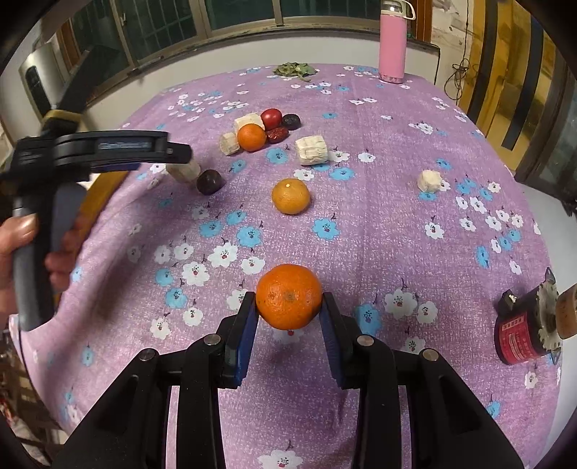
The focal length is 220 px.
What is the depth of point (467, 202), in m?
0.18
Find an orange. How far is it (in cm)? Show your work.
Pixel: (289, 292)
Endpoints: (255, 297), (321, 297)
Apparent size = 321 - 255 = 66 px
True size ~ 3.3 cm
Depth = focal length * true size / apparent size = 220 * 3.3 / 66 = 11.0 cm
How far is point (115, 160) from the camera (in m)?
0.10
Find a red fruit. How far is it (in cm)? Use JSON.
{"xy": [275, 135], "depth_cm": 25.0}
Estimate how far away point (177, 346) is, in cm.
13.8
